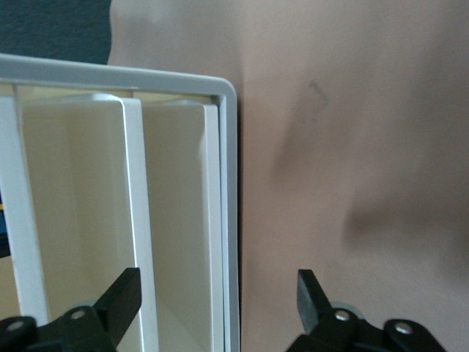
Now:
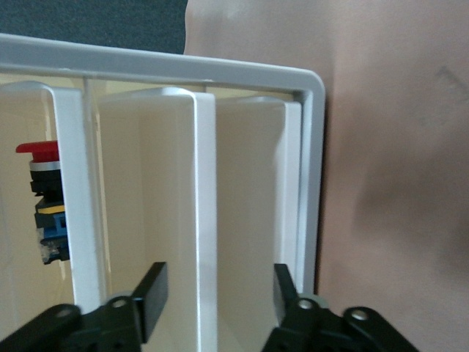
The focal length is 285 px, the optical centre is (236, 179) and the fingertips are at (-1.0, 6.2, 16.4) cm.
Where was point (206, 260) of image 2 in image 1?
[143, 257]
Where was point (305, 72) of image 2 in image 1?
[219, 80]
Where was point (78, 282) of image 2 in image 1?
[22, 288]
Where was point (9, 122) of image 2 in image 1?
out of view
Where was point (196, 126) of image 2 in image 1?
[126, 128]
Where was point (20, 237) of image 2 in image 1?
out of view
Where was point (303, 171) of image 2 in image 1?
[223, 167]
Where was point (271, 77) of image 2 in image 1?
[189, 84]
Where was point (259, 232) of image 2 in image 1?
[189, 226]
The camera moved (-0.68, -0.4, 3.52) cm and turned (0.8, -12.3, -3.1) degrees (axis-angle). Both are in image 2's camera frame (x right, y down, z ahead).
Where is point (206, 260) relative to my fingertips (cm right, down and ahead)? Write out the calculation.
Same point in image 1: (143, 257)
Lens distortion: small
Without the rotation = (143, 257) rotated by (-0.8, 12.3, 3.1) degrees = (203, 254)
Disparity in y = 254 − 260 = -6 px, too small to triangulate
Depth ≈ 18.7 cm
Right of the camera = (x − centre x) × depth / focal length = (206 − 236) × 18.7 / 285 = -2.0 cm
Down from the camera = (y − centre y) × depth / focal length = (260 − 179) × 18.7 / 285 = 5.3 cm
From the fingertips = (right, down, depth) − fingertips = (-2.0, 5.3, 18.7) − (-1.0, 6.2, 16.4) = (-1.0, -0.9, 2.3) cm
Between the fingers? no
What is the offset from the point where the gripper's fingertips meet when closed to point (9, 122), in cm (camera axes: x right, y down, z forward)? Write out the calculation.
Same point in image 1: out of view, so can't triangulate
Depth ≈ 26.6 cm
Right of the camera ≈ -21.5 cm
Down from the camera ≈ -5.3 cm
From the fingertips = (right, down, depth) − fingertips = (-21.5, -5.3, 26.6) − (-1.0, 6.2, 16.4) = (-20.5, -11.5, 10.2) cm
Between the fingers? no
